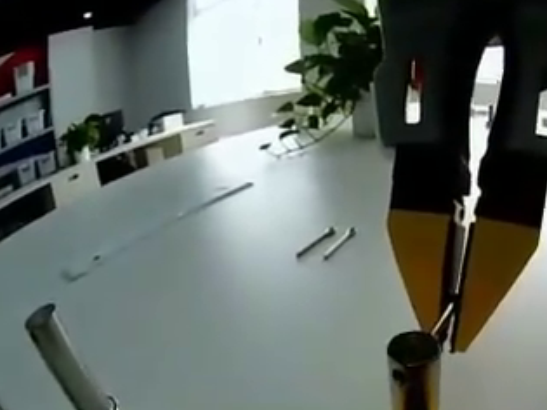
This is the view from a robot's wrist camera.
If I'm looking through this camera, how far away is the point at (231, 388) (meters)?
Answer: 0.164m
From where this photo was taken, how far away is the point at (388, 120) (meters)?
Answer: 0.118m
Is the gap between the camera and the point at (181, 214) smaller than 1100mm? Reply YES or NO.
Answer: YES
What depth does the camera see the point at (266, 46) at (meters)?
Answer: 3.304m
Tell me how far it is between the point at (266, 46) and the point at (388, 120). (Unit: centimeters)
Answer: 351.3cm
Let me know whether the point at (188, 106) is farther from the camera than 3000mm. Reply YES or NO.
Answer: YES
